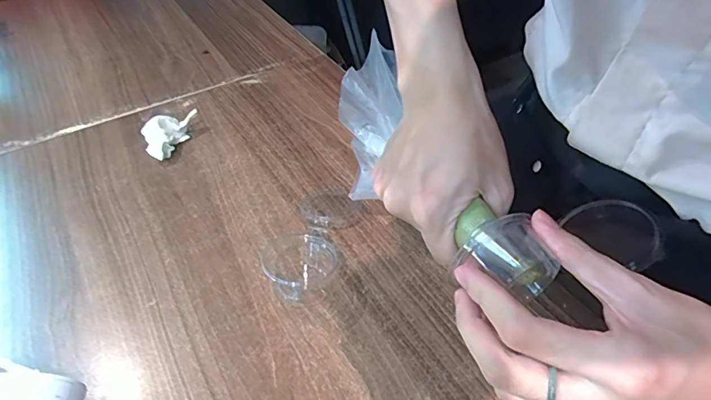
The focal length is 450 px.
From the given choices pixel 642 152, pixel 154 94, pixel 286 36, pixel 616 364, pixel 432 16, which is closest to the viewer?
pixel 616 364

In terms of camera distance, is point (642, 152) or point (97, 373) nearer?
point (642, 152)

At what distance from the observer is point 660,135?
238 millimetres

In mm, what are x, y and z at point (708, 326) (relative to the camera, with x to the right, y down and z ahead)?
(162, 58, 205)

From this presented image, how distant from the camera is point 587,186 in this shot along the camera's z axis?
0.32 meters

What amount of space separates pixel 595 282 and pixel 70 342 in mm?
367

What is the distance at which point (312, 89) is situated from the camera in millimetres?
586

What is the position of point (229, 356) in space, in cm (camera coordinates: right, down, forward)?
(-9.4, 11.7, 33.4)

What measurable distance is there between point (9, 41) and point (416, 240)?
0.68m

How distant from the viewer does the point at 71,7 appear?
2.499ft

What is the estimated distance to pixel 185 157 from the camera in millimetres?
492

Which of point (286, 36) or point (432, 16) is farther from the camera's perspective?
point (286, 36)

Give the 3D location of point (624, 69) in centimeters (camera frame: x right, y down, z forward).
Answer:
(14.5, -7.0, 24.1)

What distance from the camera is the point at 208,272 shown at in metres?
0.39

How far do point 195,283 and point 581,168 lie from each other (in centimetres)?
31.9

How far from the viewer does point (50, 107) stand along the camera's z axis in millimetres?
548

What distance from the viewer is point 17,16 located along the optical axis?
0.74 m

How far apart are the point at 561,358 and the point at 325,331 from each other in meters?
0.19

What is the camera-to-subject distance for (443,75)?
28.3 centimetres

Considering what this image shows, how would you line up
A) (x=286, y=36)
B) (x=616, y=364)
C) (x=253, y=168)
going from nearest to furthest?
(x=616, y=364), (x=253, y=168), (x=286, y=36)

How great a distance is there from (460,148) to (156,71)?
501mm

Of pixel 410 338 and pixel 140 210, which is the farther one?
pixel 140 210

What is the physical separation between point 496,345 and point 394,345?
126 mm
